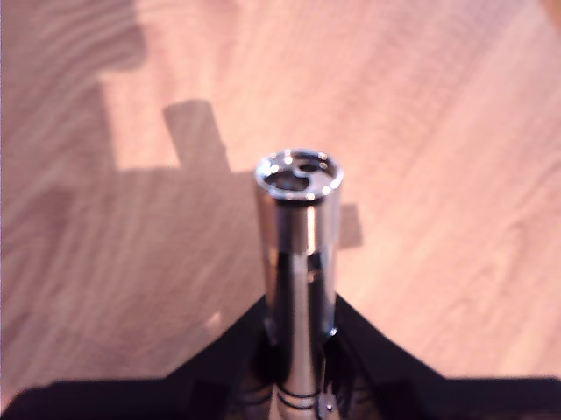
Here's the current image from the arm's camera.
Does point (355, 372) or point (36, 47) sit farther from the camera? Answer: Point (36, 47).
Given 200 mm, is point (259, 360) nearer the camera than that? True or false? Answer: True.
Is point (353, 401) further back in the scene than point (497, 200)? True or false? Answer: False.
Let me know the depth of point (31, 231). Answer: 135 mm.
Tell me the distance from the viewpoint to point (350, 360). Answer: 91 mm.
